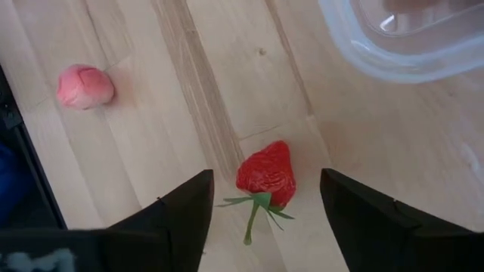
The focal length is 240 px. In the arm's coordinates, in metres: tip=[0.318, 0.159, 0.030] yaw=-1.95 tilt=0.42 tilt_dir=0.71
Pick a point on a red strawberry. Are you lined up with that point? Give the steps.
Red strawberry: at (266, 175)
Going straight down, the gripper lands at: (271, 172)
Offset right in the picture: about -0.002 m
Offset up in the picture: about -0.002 m
Picture right, in the arm's axes = (cos(yaw), sin(yaw)) = (cos(-1.95), sin(-1.95)) = (-0.370, -0.929)
Picture up, in the arm's axes = (-sin(yaw), cos(yaw)) = (0.929, -0.370)
Move = offset right * picture right + offset up * picture up = -0.002 * (-0.370, -0.929) + (-0.002) * (0.929, -0.370) = (-0.001, 0.003) m
Target = tip + move = (0.318, 0.159) + (-0.001, 0.003) = (0.317, 0.162) m
Length of the move = sqrt((-0.001)^2 + 0.003^2) = 0.003 m
Lined up (within 0.02 m)? 0.003 < 0.02, so yes
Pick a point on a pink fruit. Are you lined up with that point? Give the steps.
Pink fruit: at (84, 85)
Going straight down, the gripper lands at: (271, 172)
Offset right in the picture: about -0.120 m
Offset up in the picture: about 0.042 m
Picture right, in the arm's axes = (cos(yaw), sin(yaw)) = (cos(-1.95), sin(-1.95)) = (-0.370, -0.929)
Picture up, in the arm's axes = (-sin(yaw), cos(yaw)) = (0.929, -0.370)
Move = offset right * picture right + offset up * picture up = -0.120 * (-0.370, -0.929) + 0.042 * (0.929, -0.370) = (0.083, 0.096) m
Target = tip + move = (0.318, 0.159) + (0.083, 0.096) = (0.401, 0.255) m
Length of the move = sqrt(0.083^2 + 0.096^2) = 0.127 m
Lined up (within 0.02 m)? 0.127 >= 0.02, so no
